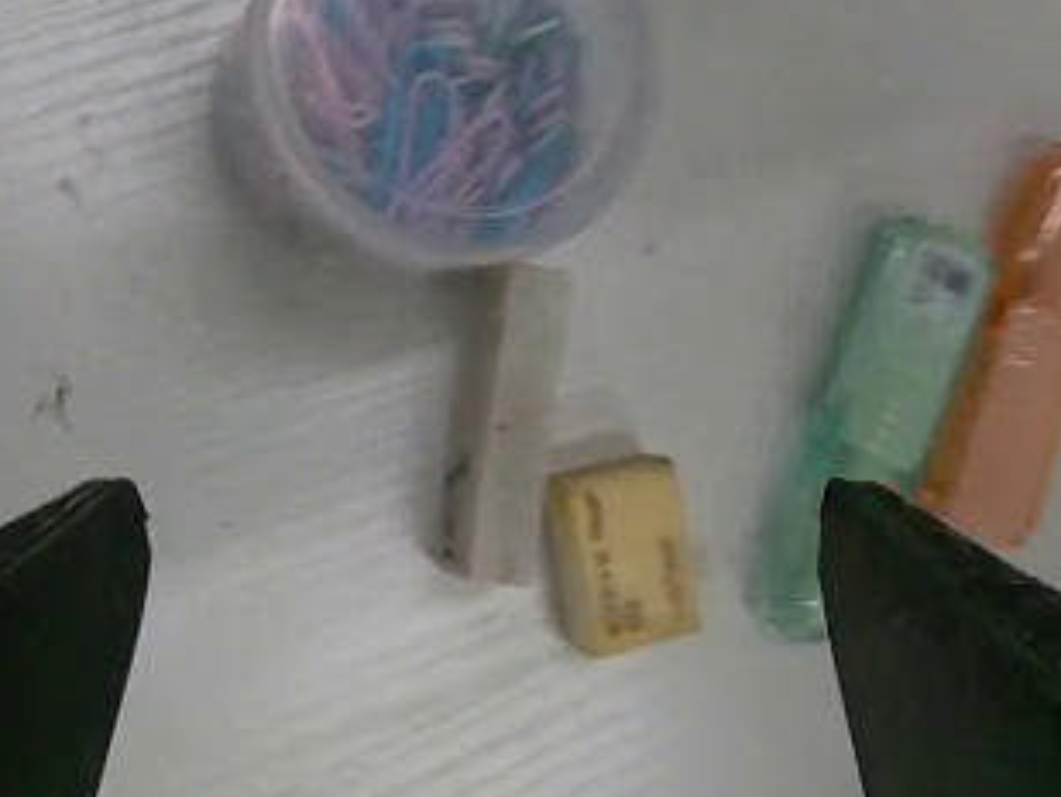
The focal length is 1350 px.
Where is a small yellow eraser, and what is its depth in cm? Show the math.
Location: (623, 551)
Endpoints: (605, 465), (638, 644)
Size in the image = √((638 − 605)² + (644 − 465)²) = 182 px
Actual size ≈ 3.3 cm
Distance = focal length × actual size ÷ size in the image = 1350 × 3.3 ÷ 182 = 24.5 cm
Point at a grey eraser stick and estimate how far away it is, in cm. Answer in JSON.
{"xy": [509, 413], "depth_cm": 22.8}
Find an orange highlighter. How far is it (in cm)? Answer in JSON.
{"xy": [1021, 338], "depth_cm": 26.8}
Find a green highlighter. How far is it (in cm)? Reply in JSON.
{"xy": [866, 420], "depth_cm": 25.7}
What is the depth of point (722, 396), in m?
0.260
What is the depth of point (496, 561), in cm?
22.6
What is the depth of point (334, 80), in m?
0.185
